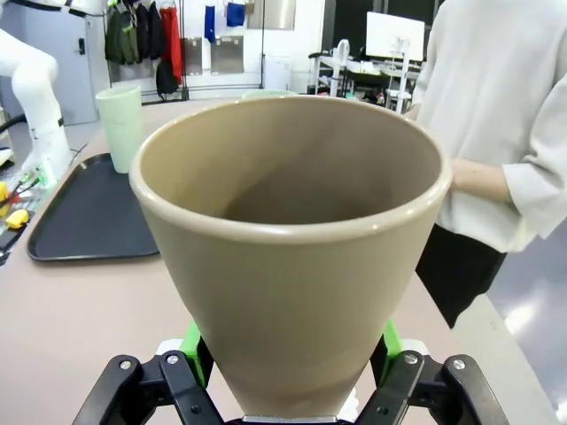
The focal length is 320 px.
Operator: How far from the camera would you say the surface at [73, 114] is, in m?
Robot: 3.259
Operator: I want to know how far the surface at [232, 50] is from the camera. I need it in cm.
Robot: 366.0
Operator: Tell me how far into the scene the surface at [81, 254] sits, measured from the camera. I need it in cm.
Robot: 38.4
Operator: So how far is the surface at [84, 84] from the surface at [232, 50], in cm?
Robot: 191.3
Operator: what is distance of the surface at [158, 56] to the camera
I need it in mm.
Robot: 3269
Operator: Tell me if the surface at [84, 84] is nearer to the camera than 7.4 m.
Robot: yes
